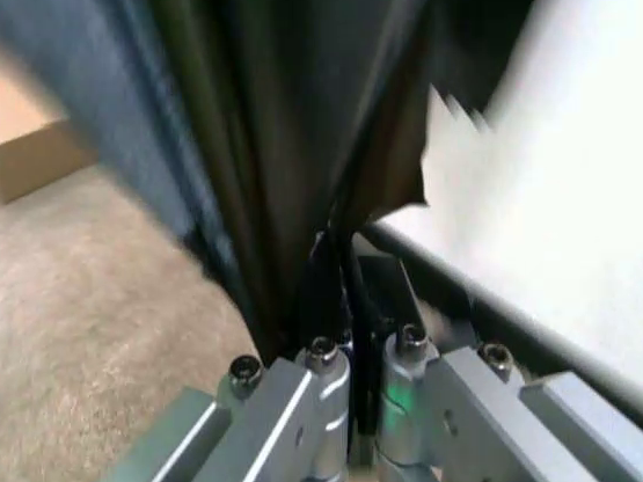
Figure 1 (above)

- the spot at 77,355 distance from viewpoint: 0.326 m
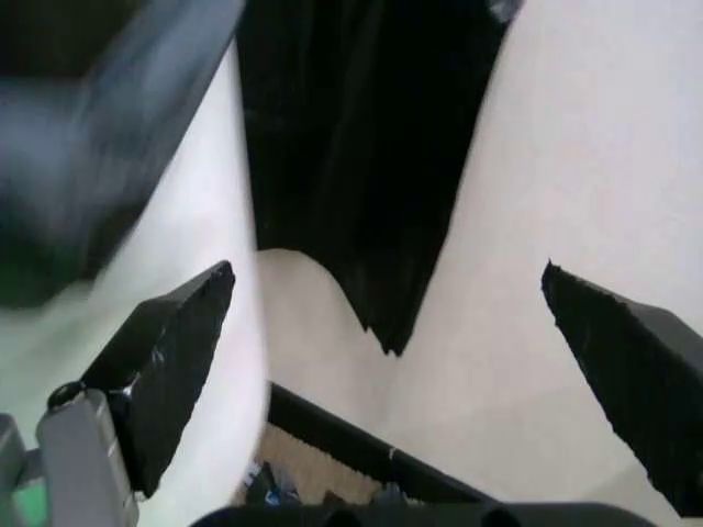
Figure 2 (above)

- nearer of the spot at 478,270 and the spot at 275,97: the spot at 275,97
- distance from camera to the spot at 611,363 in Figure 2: 0.092 m
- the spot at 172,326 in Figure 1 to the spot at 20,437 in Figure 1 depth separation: 0.103 m
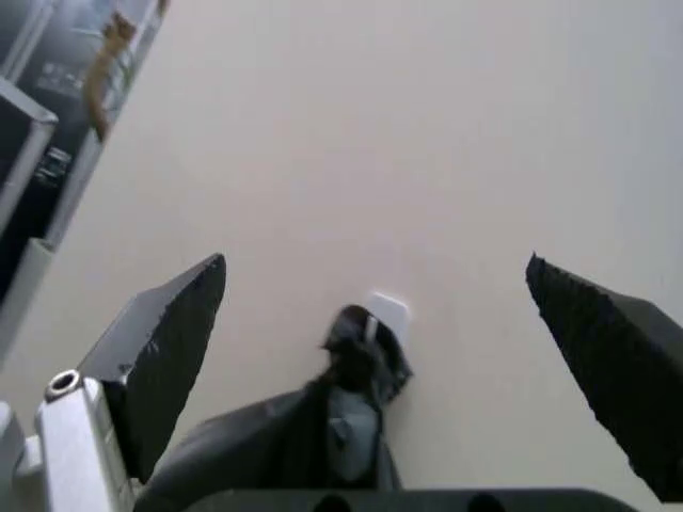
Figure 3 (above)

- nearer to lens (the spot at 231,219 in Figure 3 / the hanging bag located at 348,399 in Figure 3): the hanging bag located at 348,399 in Figure 3
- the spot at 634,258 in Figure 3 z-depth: 0.303 m
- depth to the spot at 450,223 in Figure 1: 0.437 m
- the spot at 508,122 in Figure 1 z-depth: 0.377 m
